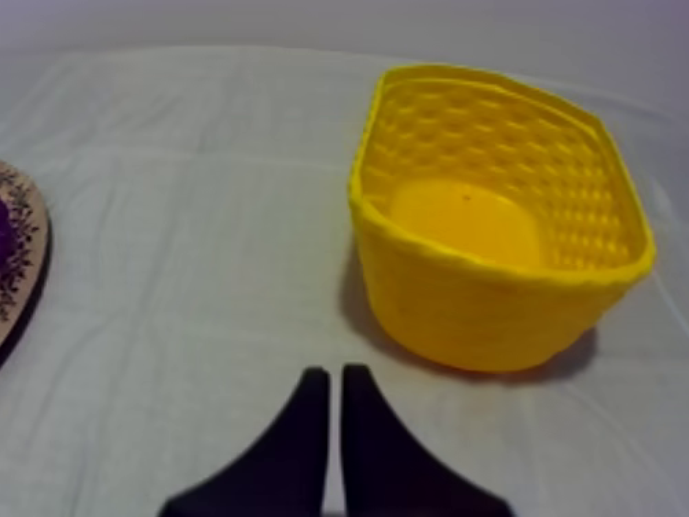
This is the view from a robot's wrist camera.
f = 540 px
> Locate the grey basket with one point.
No grey basket in view, so I can't say.
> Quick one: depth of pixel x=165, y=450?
25.6 cm
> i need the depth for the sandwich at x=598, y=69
There isn't a sandwich in this view.
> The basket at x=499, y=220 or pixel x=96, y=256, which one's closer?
pixel x=96, y=256
